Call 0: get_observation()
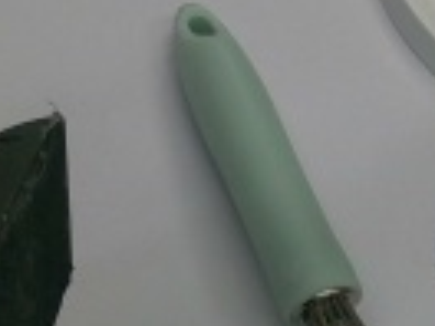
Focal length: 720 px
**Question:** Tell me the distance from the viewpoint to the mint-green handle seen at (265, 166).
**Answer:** 0.202 m

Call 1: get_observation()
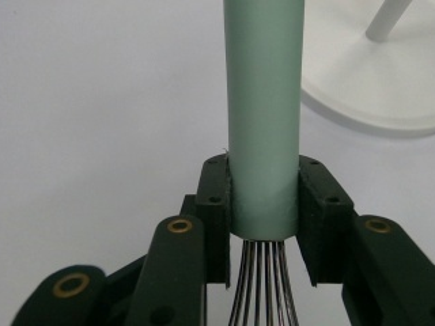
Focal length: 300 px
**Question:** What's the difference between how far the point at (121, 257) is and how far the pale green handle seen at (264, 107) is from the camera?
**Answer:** 0.101 m

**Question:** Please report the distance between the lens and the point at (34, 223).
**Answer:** 0.190 m

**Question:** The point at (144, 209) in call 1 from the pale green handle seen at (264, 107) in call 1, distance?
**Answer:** 0.138 m

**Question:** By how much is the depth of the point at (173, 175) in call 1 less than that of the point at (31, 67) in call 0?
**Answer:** 0.035 m

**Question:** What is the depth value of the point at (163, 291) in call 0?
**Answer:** 0.201 m

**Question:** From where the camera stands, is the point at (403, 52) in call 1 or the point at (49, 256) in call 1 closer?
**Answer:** The point at (49, 256) in call 1

